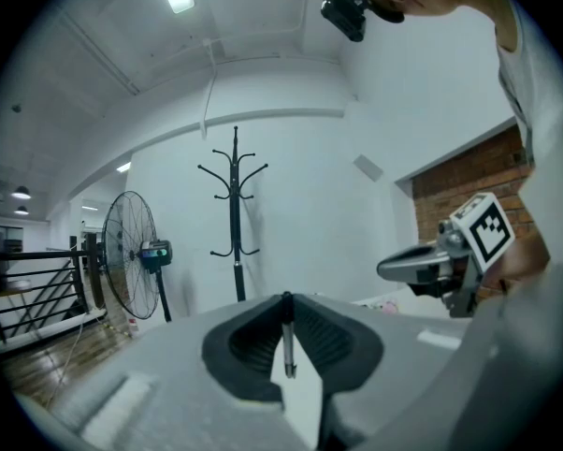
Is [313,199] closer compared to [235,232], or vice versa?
[235,232]

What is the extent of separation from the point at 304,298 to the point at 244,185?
0.978 metres

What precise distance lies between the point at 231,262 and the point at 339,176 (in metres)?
0.987

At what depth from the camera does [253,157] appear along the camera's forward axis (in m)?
0.986

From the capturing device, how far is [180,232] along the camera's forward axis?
3.093 feet

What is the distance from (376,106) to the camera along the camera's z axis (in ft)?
2.492

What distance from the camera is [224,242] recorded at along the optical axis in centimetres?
93.5

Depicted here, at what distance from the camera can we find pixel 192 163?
98.6 centimetres

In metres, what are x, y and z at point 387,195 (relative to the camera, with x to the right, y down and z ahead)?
(0.737, -0.211, 0.835)

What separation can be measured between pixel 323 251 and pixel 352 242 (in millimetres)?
220

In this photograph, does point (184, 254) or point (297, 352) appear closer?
point (297, 352)

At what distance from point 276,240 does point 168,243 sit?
71.2 cm

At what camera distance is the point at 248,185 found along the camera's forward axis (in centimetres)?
97.0

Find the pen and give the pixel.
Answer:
(288, 343)

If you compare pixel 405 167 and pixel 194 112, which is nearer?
pixel 405 167

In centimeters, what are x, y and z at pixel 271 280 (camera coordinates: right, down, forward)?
(-6.6, 37.0, 91.7)

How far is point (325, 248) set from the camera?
0.929 m

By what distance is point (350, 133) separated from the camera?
0.982 metres
